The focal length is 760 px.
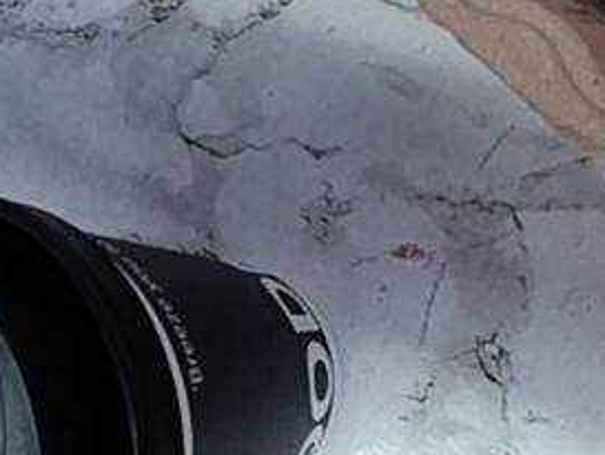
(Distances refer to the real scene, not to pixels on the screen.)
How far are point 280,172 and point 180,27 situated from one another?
60 mm

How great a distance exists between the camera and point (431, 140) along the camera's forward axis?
0.202 m

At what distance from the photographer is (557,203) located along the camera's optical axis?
7.35 inches

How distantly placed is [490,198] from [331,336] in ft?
0.188

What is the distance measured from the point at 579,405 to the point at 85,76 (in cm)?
18.9

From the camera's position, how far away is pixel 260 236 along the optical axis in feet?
0.728

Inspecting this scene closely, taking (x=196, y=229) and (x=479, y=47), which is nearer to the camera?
(x=479, y=47)

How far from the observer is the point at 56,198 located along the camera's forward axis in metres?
0.257

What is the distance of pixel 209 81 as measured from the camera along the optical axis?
23.2cm

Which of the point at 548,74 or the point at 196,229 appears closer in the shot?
the point at 548,74

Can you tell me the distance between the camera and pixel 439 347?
0.198 m

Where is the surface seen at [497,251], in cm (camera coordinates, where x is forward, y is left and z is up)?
(19.3, -5.0, -0.6)

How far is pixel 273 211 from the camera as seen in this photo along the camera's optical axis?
22.1 cm

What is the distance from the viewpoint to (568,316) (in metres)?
0.184

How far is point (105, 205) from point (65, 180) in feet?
0.067

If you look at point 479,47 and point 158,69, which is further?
point 158,69

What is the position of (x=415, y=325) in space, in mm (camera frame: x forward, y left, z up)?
(201, -30, -26)

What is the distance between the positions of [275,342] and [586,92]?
0.078 meters

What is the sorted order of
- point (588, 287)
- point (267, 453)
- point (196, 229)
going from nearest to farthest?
1. point (267, 453)
2. point (588, 287)
3. point (196, 229)

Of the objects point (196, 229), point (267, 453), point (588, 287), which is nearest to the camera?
point (267, 453)

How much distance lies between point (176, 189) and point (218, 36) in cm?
4.9

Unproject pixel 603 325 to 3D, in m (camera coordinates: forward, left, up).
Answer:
(0.180, -0.075, -0.024)

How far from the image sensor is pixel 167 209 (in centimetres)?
23.7
